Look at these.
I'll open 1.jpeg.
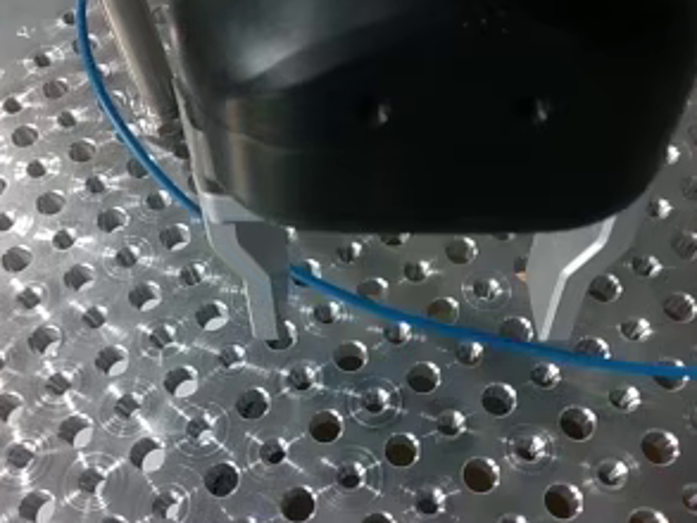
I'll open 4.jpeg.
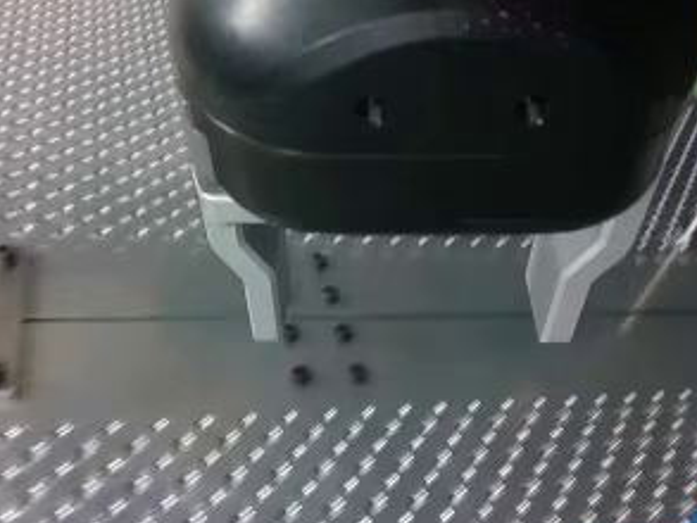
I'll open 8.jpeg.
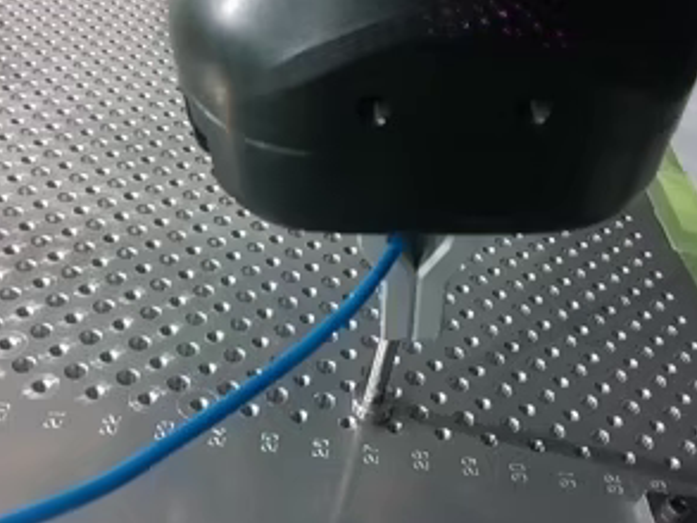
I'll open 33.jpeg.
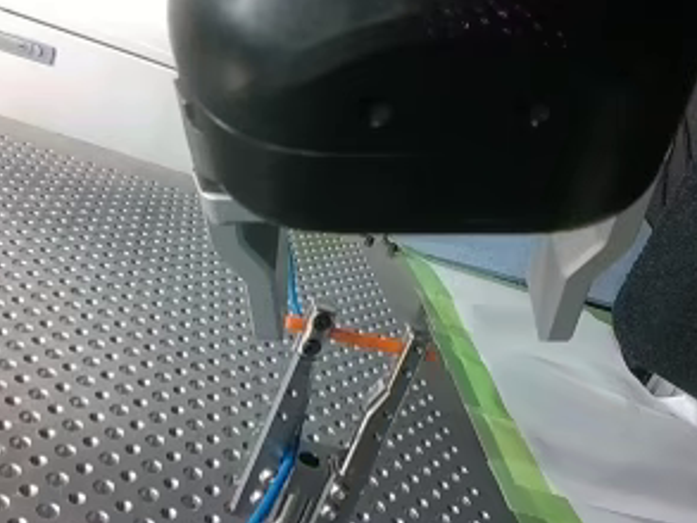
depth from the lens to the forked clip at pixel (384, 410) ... 18.4 cm
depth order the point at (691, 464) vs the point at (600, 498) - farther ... the point at (691, 464)
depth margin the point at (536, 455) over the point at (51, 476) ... 17.9 cm
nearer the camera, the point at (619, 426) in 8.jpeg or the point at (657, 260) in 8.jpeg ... the point at (619, 426) in 8.jpeg
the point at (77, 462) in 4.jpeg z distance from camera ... 30.3 cm
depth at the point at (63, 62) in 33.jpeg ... 116.4 cm
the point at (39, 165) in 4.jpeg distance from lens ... 45.1 cm
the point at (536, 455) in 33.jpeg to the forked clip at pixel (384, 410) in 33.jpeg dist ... 35.4 cm
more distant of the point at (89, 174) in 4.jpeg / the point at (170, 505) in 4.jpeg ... the point at (89, 174) in 4.jpeg
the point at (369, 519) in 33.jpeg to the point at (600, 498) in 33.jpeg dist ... 19.4 cm
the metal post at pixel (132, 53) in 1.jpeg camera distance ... 20.4 cm
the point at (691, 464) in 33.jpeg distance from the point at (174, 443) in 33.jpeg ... 46.2 cm
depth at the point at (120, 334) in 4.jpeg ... 36.2 cm
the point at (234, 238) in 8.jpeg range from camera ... 37.9 cm
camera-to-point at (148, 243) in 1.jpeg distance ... 21.2 cm
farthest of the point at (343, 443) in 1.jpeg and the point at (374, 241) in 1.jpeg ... the point at (374, 241) in 1.jpeg
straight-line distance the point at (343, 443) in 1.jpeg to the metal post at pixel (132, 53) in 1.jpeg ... 12.1 cm
